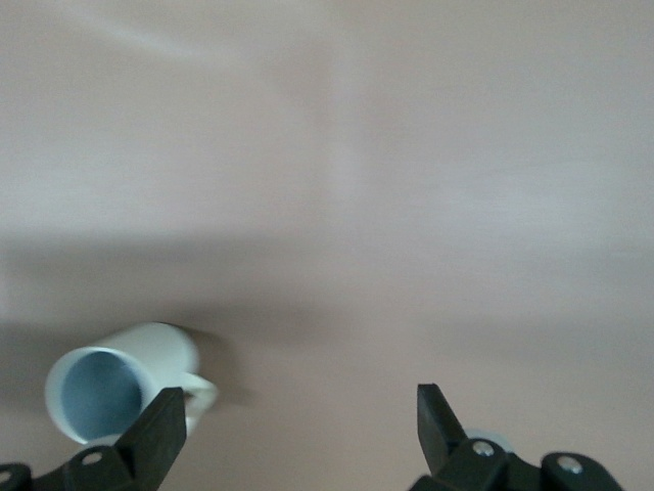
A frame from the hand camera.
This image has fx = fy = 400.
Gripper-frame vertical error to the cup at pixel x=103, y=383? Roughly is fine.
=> Down 8 centimetres
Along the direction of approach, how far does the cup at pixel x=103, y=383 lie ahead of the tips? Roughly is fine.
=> 17 centimetres
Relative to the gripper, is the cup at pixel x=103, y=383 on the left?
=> Yep
